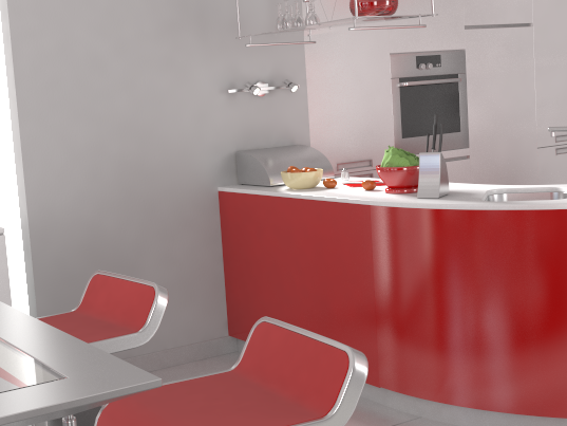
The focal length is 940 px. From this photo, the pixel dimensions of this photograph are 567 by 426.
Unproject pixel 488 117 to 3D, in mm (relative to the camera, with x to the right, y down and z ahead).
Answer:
(1260, -589, 5945)

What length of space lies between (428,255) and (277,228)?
0.97 m

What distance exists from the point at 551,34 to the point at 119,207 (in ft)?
10.6

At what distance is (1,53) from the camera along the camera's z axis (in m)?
4.36

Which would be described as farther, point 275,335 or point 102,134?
point 102,134

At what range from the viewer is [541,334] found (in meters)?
3.51

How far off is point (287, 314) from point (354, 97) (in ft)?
4.82

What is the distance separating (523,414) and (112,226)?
2076 millimetres

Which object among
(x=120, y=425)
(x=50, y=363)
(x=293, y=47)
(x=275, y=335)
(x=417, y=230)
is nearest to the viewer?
(x=50, y=363)

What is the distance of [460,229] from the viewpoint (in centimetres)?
359

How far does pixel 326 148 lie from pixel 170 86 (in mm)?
1034

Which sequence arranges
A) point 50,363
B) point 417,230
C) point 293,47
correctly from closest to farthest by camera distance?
point 50,363, point 417,230, point 293,47

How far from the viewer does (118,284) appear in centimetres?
267

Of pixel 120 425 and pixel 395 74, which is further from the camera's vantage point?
pixel 395 74

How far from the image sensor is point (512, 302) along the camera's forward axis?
3.53 metres

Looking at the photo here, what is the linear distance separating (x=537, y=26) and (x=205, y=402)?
192 inches

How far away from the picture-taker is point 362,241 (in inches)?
155

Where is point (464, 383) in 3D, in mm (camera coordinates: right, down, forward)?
(686, 650, 3671)

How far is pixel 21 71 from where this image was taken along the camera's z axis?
166 inches

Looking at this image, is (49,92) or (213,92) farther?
(213,92)

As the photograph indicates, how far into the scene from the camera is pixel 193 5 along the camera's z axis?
4.70 meters

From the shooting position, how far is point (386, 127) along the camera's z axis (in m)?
5.48

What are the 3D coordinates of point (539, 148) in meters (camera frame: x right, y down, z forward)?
(1.64, -0.42, 6.23)
